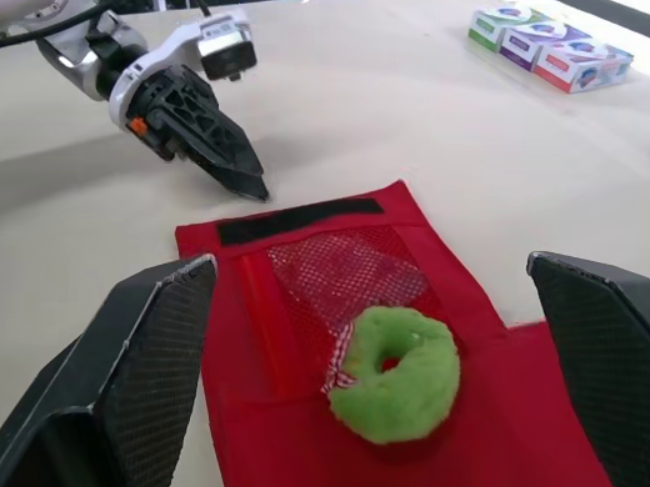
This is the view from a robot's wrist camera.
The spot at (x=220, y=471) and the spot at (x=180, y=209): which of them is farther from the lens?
the spot at (x=180, y=209)
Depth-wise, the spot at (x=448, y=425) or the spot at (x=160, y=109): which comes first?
the spot at (x=448, y=425)
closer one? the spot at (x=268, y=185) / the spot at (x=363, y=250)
the spot at (x=363, y=250)
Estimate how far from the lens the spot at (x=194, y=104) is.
roughly 34.4 centimeters
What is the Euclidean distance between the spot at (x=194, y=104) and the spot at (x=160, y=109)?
roughly 2.4 centimeters
